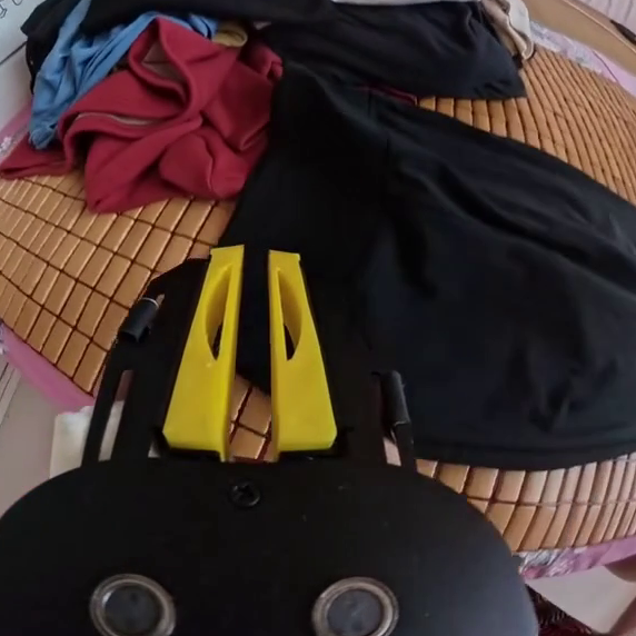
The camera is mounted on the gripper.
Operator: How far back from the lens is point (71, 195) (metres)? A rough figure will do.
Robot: The camera is 0.26 metres from point (71, 195).
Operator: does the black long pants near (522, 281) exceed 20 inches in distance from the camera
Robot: no
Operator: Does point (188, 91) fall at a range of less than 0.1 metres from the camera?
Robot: no
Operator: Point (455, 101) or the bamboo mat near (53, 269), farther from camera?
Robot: Point (455, 101) sits farther back.
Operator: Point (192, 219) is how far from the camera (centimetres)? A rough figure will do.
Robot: That's 25 centimetres.
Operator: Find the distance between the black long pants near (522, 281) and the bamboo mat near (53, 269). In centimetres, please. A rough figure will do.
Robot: I'd say 43 centimetres.
